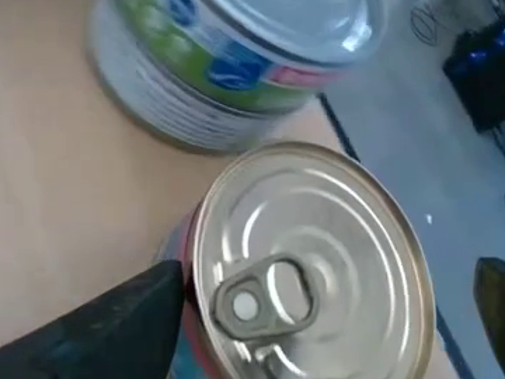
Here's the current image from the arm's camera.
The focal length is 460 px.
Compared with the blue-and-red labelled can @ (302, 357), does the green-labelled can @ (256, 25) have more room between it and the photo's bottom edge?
yes

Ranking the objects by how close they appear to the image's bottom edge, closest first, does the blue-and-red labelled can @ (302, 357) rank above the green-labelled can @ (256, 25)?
yes

